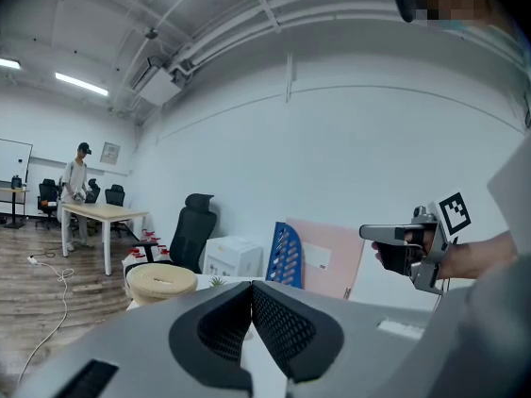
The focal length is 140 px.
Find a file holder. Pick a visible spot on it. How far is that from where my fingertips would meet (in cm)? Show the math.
Where the fingertips would meet: at (262, 272), depth ≈ 11.0 cm
File holder: at (283, 253), depth ≈ 44.2 cm
Ahead = object depth - fingertip depth = 44.2 - 11.0 = 33.2 cm
Right of the fingertips ≈ 9.2 cm
Down from the fingertips ≈ 9.7 cm
Straight-line distance = sqrt(ahead^2 + right^2 + down^2) = sqrt(33.2^2 + 9.2^2 + 9.7^2) = 35.8 cm
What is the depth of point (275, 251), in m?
0.46
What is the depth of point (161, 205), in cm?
204.1
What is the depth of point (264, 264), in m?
1.06
